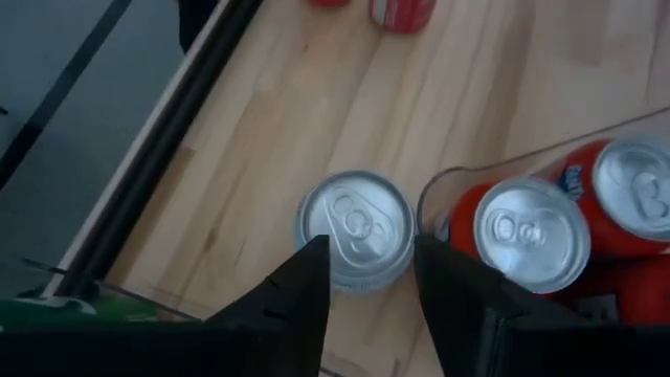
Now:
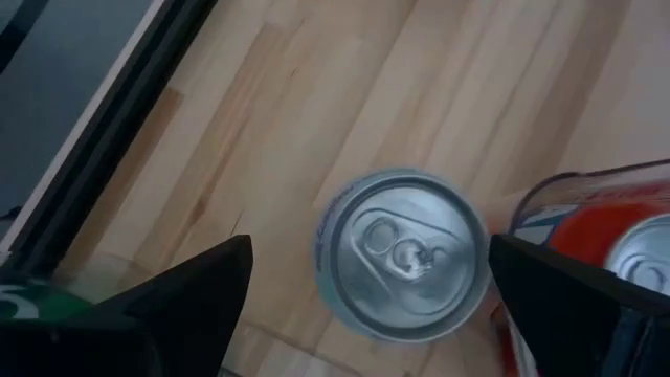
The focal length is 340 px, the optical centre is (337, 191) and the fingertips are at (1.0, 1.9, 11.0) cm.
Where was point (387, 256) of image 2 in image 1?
[343, 218]
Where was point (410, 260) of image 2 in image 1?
[359, 227]
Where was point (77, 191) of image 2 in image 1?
[114, 229]
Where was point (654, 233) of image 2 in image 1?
[506, 195]
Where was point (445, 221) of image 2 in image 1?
[382, 202]
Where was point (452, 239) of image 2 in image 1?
[387, 219]
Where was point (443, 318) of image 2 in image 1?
[384, 266]
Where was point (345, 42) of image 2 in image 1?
[317, 101]
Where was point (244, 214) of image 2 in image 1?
[247, 240]
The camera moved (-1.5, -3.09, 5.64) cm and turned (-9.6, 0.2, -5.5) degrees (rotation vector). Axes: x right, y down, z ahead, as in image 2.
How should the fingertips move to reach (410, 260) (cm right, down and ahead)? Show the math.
Same point in image 1: (359, 227)
Lens distortion: small
Corrected for the turn = (359, 227) rotated by (9.6, -0.2, 5.5) degrees = (357, 172)
Parallax in y = 172 - 260 = -88 px
Pixels from centre = 172 - 191 = -19 px
Depth = (focal length * move down - pixels from centre * move ahead) / parallax = (340 * (-3.09) - (-19) * 5.64) / (-88) = (-1050.6 - (-107.16)) / (-88) = -943.44 / (-88) = 10.7 cm
Right of the camera = (x - centre x) * depth / focal length = (410 - 337) * 10.7 / 340 = 2.3 cm
Down from the camera = (y - centre y) * depth / focal length = (260 - 191) * 10.7 / 340 = 2.2 cm
Offset = (right, down, depth) - fingertips = (2.3, 2.2, 10.7) - (1.0, 1.9, 11.0) = (1.3, 0.3, -0.3) cm
Between the fingers? yes
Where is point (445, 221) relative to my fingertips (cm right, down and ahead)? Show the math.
Same point in image 1: (382, 202)
Lens distortion: small
Corrected for the turn = (382, 202) rotated by (9.6, -0.2, 5.5) degrees = (383, 149)
Parallax in y = 149 - 221 = -72 px
Pixels from centre = 149 - 191 = -42 px
Depth = (focal length * move down - pixels from centre * move ahead) / parallax = (340 * (-3.09) - (-42) * 5.64) / (-72) = (-1050.6 - (-236.88)) / (-72) = -813.72 / (-72) = 11.3 cm
Right of the camera = (x - centre x) * depth / focal length = (445 - 337) * 11.3 / 340 = 3.6 cm
Down from the camera = (y - centre y) * depth / focal length = (221 - 191) * 11.3 / 340 = 1.0 cm
Offset = (right, down, depth) - fingertips = (3.6, 1.0, 11.3) - (1.0, 1.9, 11.0) = (2.6, -0.9, 0.3) cm
Between the fingers? maybe
